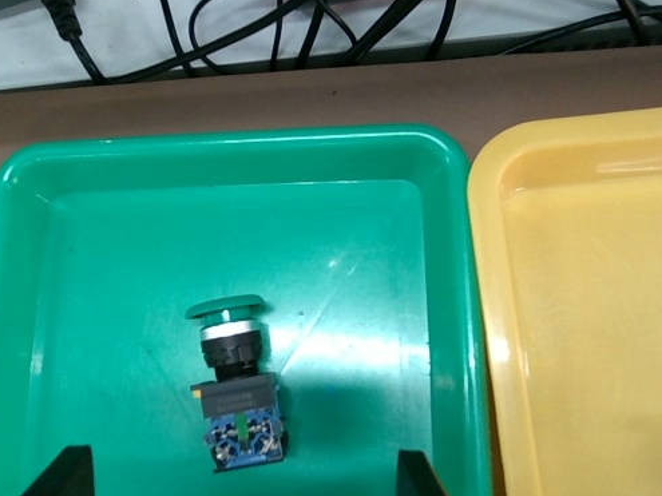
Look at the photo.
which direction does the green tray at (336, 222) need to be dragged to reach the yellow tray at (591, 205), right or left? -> Right.
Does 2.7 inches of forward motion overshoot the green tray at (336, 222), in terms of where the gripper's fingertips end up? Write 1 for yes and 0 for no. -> 0
